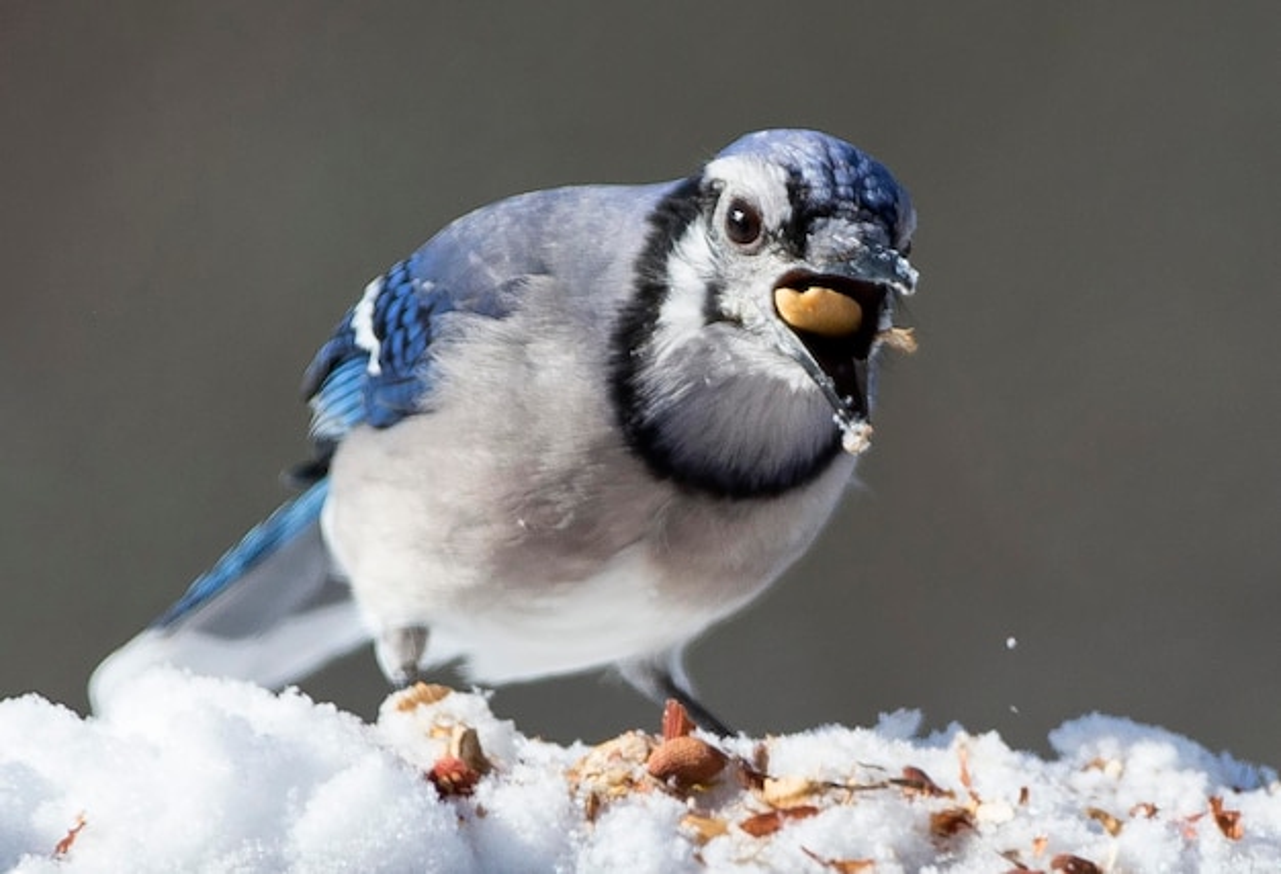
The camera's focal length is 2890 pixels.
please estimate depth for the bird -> Around 40.7 centimeters.
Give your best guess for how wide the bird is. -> Around 8.3 centimeters.
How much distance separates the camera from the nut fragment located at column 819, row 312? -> Around 37.1 centimeters.
